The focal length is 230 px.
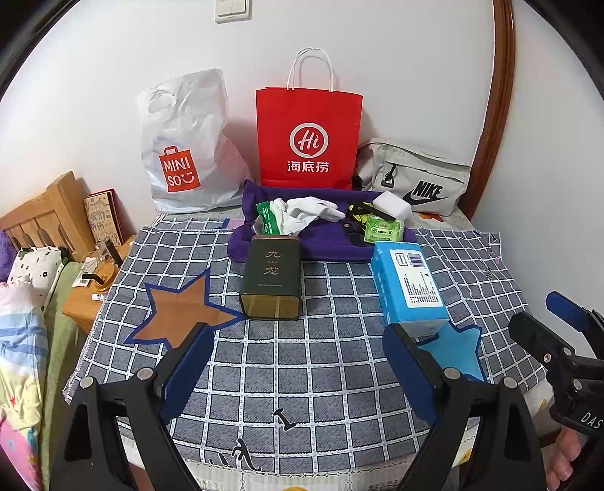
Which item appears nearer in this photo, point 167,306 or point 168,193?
point 167,306

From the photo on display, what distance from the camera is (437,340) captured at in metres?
0.302

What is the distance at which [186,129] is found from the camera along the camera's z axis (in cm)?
34.9

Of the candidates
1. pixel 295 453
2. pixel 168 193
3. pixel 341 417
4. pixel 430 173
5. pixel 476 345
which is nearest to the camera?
pixel 295 453

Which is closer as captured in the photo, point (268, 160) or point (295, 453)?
point (295, 453)

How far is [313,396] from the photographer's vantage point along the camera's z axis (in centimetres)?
25.2

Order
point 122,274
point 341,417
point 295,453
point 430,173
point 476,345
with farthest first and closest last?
1. point 430,173
2. point 122,274
3. point 476,345
4. point 341,417
5. point 295,453

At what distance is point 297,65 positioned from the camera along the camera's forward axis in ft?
1.365

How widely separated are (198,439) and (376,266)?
367 millimetres

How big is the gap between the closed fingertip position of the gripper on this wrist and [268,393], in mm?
178

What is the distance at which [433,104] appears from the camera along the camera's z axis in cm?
47.2

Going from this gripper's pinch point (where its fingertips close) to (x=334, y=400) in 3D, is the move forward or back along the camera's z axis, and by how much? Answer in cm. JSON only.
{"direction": "forward", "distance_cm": 11.8}

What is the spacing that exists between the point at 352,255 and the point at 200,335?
34.1 centimetres

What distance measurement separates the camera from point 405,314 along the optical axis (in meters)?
0.279

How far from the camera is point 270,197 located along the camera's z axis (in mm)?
535

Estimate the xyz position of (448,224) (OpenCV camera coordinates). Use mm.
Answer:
(417, -106, 542)

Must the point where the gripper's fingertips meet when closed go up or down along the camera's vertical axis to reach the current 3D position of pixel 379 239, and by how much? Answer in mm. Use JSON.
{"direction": "up", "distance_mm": 79}

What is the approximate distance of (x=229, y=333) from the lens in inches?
12.15

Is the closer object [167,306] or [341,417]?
[341,417]

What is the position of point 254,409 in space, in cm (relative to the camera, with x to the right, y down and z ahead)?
(-5.2, 17.7, 23.5)

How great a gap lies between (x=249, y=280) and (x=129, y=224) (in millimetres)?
724

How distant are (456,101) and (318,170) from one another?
51.7cm

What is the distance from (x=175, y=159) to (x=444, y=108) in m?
0.733

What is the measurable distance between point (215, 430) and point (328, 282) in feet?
0.926

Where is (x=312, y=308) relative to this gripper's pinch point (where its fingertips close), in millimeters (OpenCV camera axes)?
(22, 35, 216)

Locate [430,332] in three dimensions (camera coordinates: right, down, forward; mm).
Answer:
(204, 108, 304)

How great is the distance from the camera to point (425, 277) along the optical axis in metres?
0.323
